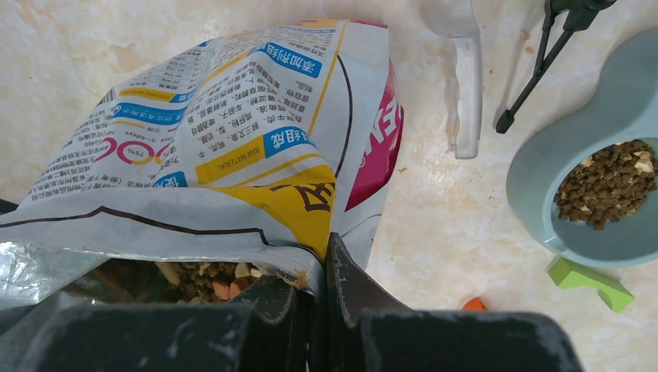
- How far into the scene is pixel (393,129), counting from the camera?
- 21.8 cm.
- Pick the farther one: pixel (389,194) or pixel (199,332).
- Pixel (389,194).
- At what distance from the camera does pixel (194,239) appear?
- 11.7 cm.
- For this photo, is pixel (167,221) or pixel (431,76) closer to the camera?
- Pixel (167,221).
